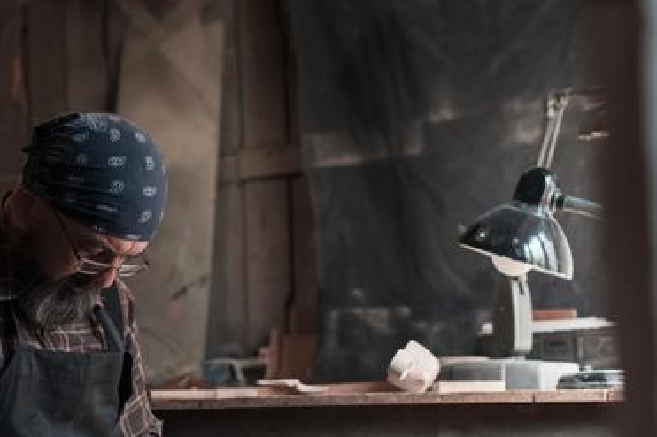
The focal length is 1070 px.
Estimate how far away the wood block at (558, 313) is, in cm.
367.4
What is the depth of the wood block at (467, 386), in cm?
267.6
